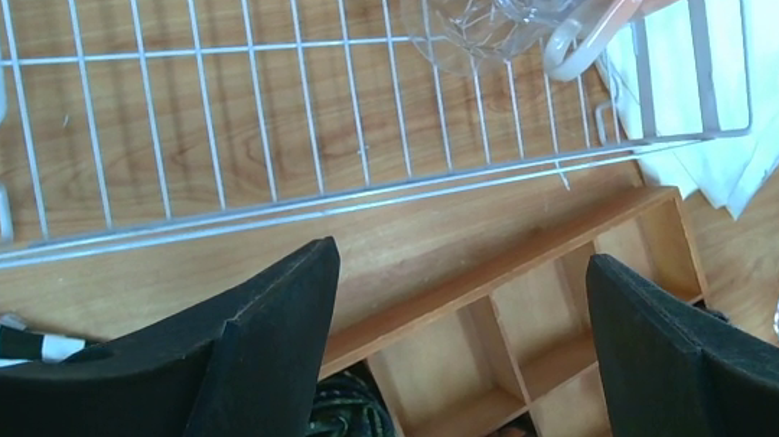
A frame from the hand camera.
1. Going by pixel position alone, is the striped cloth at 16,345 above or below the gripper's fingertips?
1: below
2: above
1: below
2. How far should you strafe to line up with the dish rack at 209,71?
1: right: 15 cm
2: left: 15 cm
2: left: 15 cm
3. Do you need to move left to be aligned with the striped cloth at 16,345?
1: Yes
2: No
1: Yes
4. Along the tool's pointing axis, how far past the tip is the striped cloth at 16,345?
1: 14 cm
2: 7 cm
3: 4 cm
3: 4 cm
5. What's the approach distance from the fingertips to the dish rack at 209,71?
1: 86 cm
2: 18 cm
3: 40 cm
2: 18 cm
